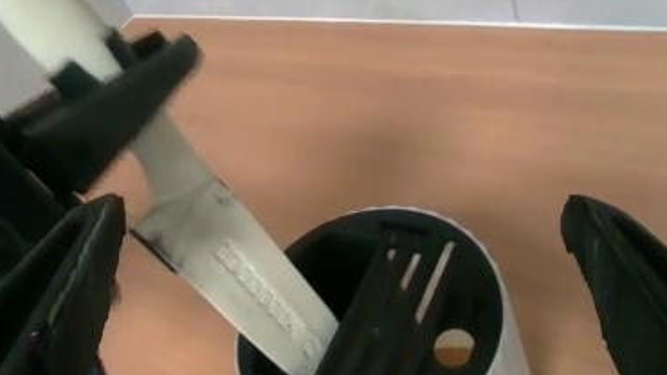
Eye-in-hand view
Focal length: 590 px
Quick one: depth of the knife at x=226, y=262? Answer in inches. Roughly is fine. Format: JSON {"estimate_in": 10}
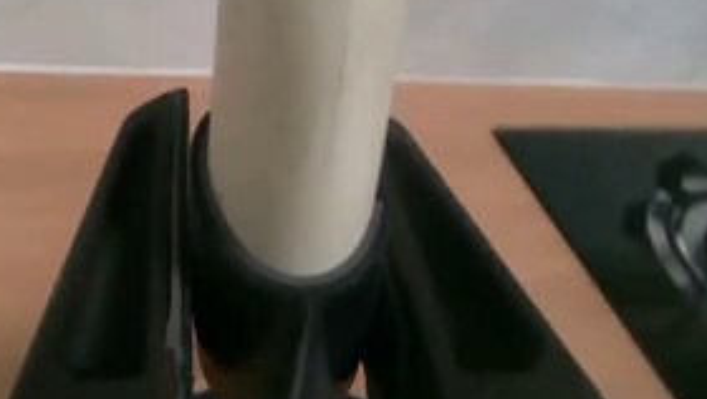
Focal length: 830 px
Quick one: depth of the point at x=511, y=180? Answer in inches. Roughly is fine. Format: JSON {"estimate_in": 27}
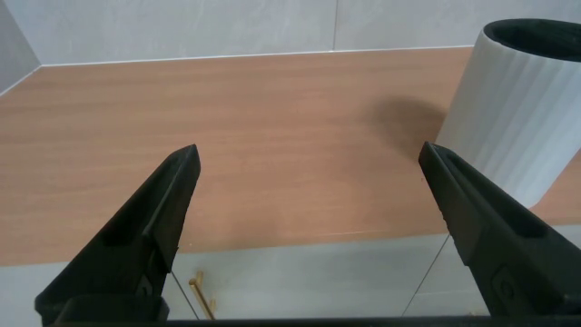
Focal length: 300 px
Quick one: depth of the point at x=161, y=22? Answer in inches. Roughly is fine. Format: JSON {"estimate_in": 26}
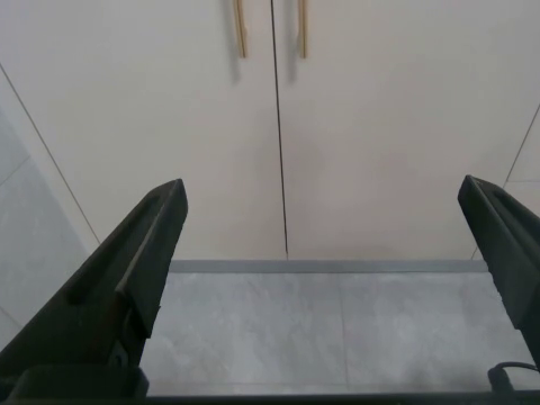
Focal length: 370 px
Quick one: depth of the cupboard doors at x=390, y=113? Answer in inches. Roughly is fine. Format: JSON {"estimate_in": 22}
